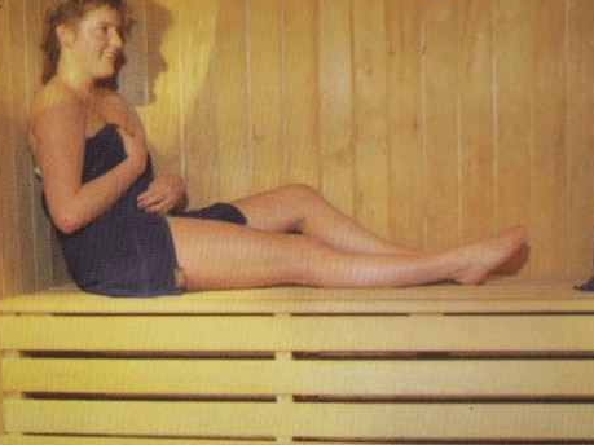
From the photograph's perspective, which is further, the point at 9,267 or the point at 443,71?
the point at 443,71

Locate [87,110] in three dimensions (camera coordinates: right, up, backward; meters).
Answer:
(-0.58, 0.31, -2.26)

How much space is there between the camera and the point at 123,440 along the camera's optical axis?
1985 millimetres

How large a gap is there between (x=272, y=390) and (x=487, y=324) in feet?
1.80

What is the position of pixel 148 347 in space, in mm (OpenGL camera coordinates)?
(-370, -313, -1992)

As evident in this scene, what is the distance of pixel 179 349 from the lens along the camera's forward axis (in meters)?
1.98

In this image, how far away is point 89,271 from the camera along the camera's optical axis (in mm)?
2141

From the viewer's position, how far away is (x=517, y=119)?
2.53 m

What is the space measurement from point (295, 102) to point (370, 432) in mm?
1184

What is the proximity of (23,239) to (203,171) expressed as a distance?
26.1 inches

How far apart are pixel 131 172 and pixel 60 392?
607 millimetres

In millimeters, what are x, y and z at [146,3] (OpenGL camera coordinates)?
(-494, 727, -2662)

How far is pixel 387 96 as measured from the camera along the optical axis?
8.49ft

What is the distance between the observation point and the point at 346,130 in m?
2.61

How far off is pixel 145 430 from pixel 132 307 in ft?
1.01

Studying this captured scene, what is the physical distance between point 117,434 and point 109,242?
0.49 m

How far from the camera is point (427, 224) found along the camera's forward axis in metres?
2.58

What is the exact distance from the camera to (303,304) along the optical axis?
194 centimetres

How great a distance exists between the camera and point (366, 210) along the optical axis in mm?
2610

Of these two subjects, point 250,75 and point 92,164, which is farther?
point 250,75

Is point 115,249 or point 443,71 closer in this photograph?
point 115,249
